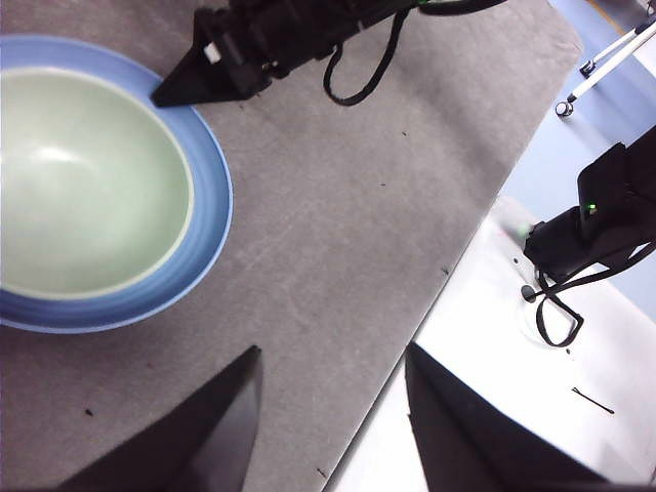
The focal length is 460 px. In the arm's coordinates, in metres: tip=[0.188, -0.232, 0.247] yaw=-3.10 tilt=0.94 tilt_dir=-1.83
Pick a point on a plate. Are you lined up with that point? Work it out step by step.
Plate: pixel (212, 205)
Spot straight below the gripper: (208, 454)
Error right in the picture ≈ -0.026 m
Error up in the picture ≈ 0.155 m
Picture right, in the arm's axes = (cos(yaw), sin(yaw)) = (cos(-3.10), sin(-3.10)) = (-0.999, -0.042)
Picture up, in the arm's axes = (-sin(yaw), cos(yaw)) = (0.042, -0.999)
Move = error right × picture right + error up × picture up = -0.026 × (-0.999, -0.042) + 0.155 × (0.042, -0.999) = (0.032, -0.154) m
Target = tip + move = (0.188, -0.232) + (0.032, -0.154) = (0.220, -0.386) m
Length of the move = √(0.032² + (-0.154)²) = 0.157 m
Lined up (within 0.02 m)? 0.157 ≥ 0.02, so no
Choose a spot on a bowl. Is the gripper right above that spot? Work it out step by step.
Bowl: pixel (83, 185)
Spot straight below the gripper: (208, 454)
Error right in the picture ≈ -0.109 m
Error up in the picture ≈ 0.159 m
Picture right, in the arm's axes = (cos(yaw), sin(yaw)) = (cos(-3.10), sin(-3.10)) = (-0.999, -0.042)
Picture up, in the arm's axes = (-sin(yaw), cos(yaw)) = (0.042, -0.999)
Move = error right × picture right + error up × picture up = -0.109 × (-0.999, -0.042) + 0.159 × (0.042, -0.999) = (0.116, -0.154) m
Target = tip + move = (0.188, -0.232) + (0.116, -0.154) = (0.304, -0.386) m
Length of the move = √(0.116² + (-0.154)²) = 0.193 m
Lined up (within 0.02 m)? 0.193 ≥ 0.02, so no
